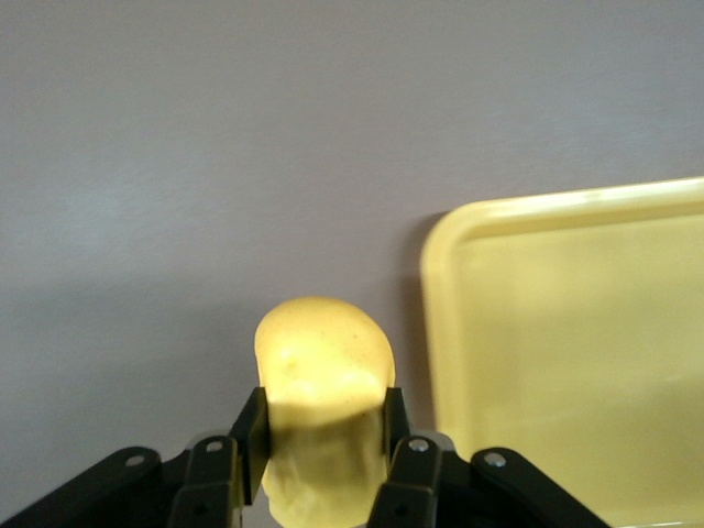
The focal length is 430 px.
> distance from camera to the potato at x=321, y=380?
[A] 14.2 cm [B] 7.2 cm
[A] 14.2 cm
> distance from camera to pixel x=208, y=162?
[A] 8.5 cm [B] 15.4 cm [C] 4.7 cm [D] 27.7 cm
[D] 27.7 cm
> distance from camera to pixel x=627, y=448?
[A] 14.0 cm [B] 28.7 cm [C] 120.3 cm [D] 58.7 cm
[B] 28.7 cm
